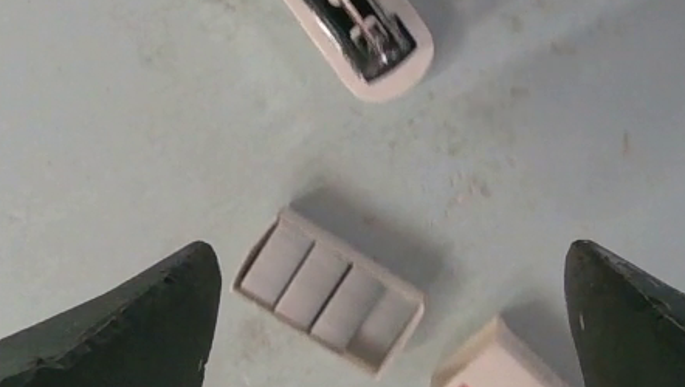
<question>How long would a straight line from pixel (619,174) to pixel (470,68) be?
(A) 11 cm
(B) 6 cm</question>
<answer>B</answer>
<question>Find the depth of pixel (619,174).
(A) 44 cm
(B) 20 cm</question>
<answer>B</answer>
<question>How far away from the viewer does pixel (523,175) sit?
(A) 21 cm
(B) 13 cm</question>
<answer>A</answer>
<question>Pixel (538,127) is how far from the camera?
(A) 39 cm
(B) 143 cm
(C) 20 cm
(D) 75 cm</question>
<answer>C</answer>
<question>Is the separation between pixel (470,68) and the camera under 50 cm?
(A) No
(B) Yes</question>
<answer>B</answer>
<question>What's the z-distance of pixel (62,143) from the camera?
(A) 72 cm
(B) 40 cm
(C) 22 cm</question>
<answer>C</answer>
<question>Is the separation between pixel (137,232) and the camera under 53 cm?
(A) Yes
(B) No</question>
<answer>A</answer>
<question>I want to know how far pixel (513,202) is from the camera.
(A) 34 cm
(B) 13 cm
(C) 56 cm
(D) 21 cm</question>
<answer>D</answer>
